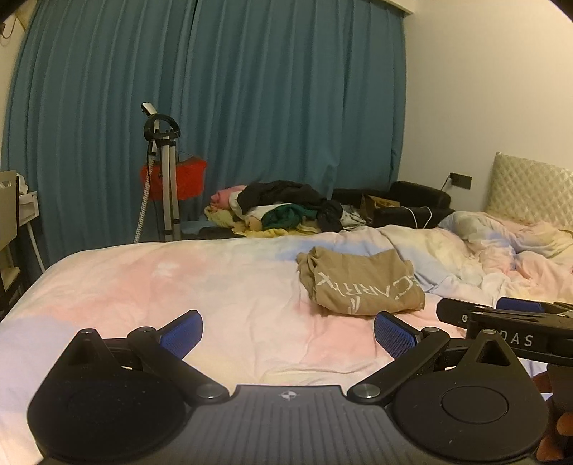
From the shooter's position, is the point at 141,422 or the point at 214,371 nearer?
the point at 141,422

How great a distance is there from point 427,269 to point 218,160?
4.724 ft

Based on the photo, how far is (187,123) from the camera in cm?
147.4

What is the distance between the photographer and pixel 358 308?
520mm

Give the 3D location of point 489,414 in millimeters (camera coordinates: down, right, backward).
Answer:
(40, 46, -39)

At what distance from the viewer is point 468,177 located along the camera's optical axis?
146.0 cm

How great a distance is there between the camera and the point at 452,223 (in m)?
1.141

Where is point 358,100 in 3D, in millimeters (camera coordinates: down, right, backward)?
(-1108, 502, -1769)

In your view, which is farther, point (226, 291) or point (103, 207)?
point (103, 207)

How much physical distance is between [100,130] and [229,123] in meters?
0.894

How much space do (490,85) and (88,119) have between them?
2.658 m

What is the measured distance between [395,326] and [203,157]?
170.2cm

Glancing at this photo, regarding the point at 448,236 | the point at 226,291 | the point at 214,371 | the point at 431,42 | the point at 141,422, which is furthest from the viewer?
the point at 431,42

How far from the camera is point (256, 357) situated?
0.414 metres

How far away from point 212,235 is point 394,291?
41.90 inches

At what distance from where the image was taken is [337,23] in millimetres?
1459

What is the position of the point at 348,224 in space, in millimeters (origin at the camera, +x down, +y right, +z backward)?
(-122, 333, -1554)

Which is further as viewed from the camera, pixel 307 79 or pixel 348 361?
pixel 307 79

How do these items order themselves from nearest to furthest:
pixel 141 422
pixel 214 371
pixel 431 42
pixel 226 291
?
pixel 141 422 → pixel 214 371 → pixel 226 291 → pixel 431 42

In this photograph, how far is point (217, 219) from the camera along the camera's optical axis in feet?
4.866

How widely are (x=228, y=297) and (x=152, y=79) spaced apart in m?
1.580

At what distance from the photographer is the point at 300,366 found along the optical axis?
0.407m

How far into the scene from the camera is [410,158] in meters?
1.931
